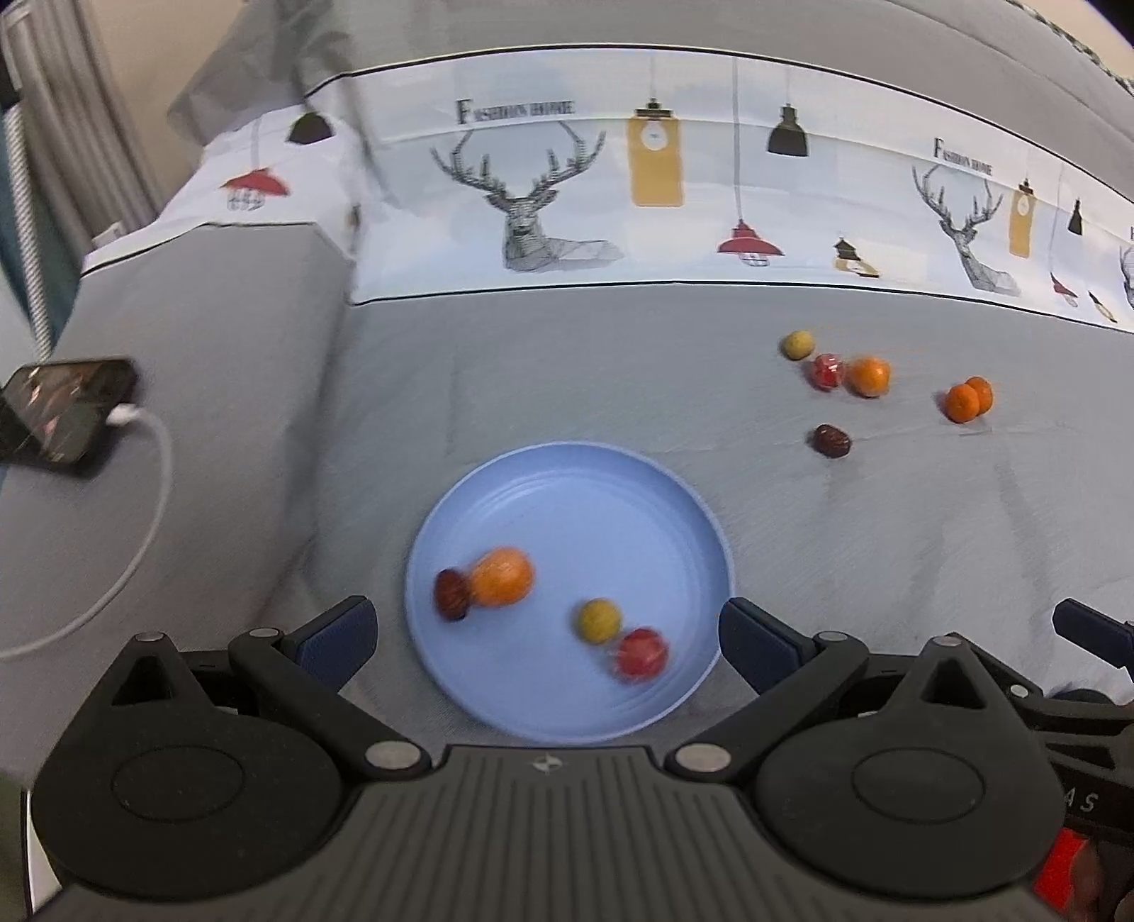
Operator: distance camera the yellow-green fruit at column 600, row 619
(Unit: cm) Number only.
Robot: 29.7
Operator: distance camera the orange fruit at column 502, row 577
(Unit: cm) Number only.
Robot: 30.3
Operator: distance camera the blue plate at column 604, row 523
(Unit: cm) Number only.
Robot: 34.7
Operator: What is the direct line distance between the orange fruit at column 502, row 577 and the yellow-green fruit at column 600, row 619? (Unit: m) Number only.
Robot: 0.062
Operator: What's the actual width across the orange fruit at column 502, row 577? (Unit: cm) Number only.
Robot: 3.7
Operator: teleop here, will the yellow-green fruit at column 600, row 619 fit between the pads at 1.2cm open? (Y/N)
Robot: N
